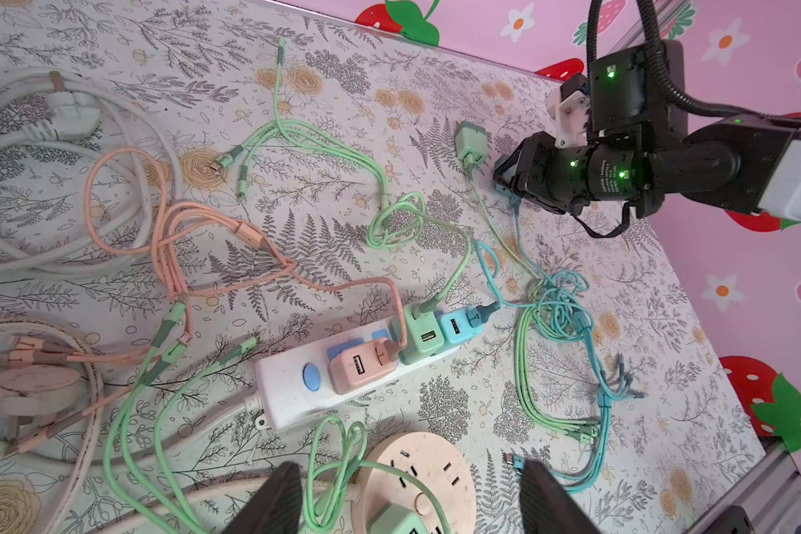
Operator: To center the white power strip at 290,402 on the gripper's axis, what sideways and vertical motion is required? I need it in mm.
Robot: 90 mm to the left, then 107 mm down
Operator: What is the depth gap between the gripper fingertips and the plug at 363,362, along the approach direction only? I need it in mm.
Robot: 140 mm
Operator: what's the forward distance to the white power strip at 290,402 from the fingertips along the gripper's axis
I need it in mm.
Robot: 137 mm
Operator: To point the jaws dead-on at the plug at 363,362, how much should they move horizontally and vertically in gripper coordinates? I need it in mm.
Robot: 33 mm to the left, then 76 mm down
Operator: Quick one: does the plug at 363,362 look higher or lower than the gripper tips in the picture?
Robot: higher
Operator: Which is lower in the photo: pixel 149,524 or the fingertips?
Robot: pixel 149,524
